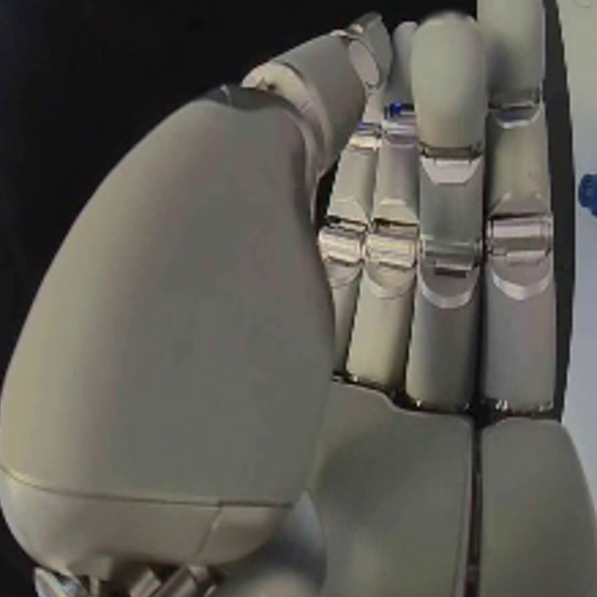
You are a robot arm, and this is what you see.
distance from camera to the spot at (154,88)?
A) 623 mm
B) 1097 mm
A
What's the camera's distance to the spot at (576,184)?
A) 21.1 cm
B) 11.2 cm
A
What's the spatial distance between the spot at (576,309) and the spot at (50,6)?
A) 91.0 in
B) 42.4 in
B
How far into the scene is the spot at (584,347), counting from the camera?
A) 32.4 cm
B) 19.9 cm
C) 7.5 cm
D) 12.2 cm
B
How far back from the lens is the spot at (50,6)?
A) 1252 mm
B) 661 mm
B
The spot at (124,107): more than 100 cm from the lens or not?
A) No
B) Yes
A
